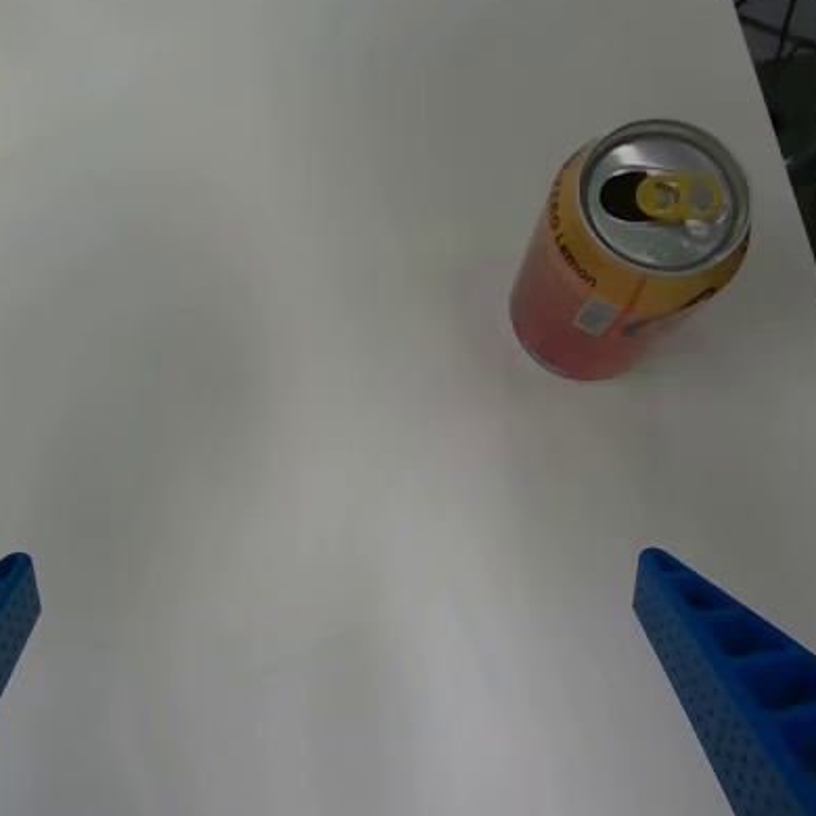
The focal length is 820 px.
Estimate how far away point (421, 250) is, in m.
0.392
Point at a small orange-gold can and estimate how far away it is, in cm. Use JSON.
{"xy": [630, 254], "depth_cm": 25.6}
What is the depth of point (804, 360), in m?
0.366
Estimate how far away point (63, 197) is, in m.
0.412
